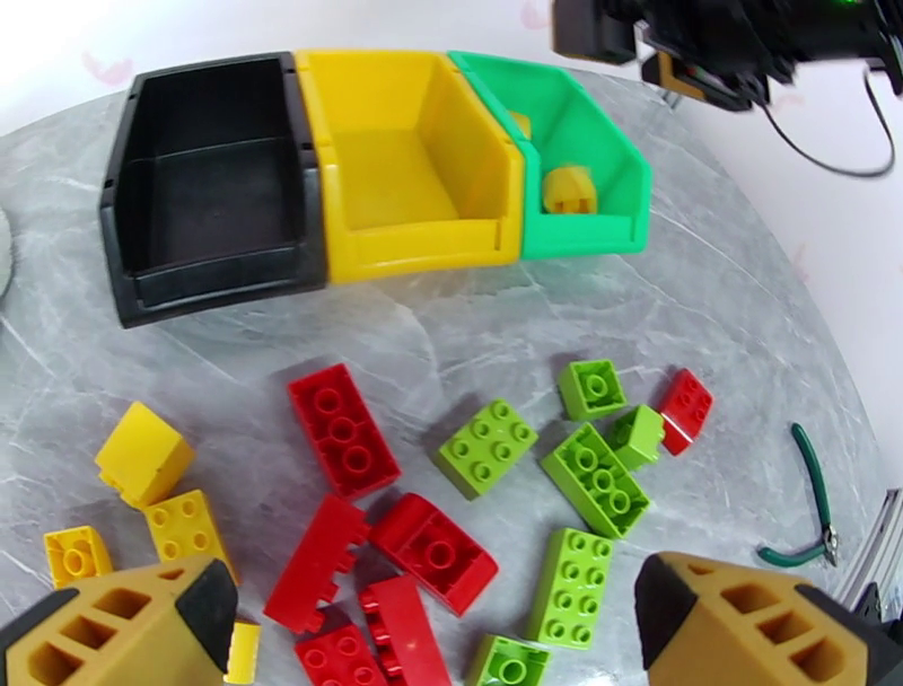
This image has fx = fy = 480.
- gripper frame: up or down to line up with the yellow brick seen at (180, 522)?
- down
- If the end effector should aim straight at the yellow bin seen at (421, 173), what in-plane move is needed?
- left: 1.3 cm / up: 4.7 cm
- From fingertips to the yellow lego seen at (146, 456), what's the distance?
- 16.3 cm
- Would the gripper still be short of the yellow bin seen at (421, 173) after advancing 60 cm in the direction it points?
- no
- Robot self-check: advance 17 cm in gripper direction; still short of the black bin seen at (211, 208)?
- yes
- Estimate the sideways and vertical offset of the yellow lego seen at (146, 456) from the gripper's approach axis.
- left: 13.4 cm / down: 4.0 cm
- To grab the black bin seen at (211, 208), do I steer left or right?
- left
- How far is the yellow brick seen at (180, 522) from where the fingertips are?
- 15.5 cm
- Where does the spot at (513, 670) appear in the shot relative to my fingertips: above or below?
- below
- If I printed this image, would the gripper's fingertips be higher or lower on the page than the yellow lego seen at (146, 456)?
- lower
